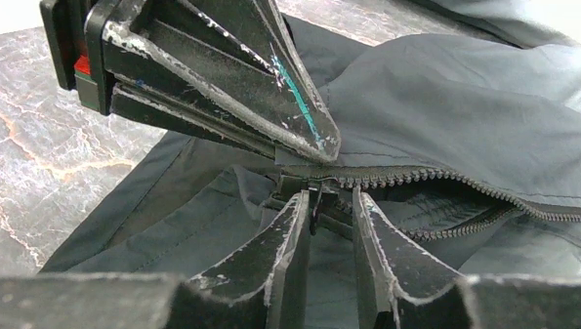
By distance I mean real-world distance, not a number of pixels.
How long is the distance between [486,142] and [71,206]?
258 mm

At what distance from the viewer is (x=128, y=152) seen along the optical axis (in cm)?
32.5

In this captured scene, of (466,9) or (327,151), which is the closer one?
(327,151)

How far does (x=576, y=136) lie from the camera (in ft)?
0.79

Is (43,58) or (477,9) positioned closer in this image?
(43,58)

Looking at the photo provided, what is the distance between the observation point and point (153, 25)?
0.14 meters

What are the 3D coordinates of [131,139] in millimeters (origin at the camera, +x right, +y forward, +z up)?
(-120, 335, 20)

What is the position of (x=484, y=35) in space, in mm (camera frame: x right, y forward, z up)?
(245, 503, 162)

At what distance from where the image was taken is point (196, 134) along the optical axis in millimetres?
165

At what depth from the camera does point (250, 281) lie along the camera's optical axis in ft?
0.25

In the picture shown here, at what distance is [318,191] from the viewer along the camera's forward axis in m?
0.16

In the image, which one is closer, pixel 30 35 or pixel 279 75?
pixel 279 75

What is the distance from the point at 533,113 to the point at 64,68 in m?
0.24

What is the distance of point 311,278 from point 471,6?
0.40 meters

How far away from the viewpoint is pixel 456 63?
1.138 feet

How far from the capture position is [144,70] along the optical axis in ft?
0.43
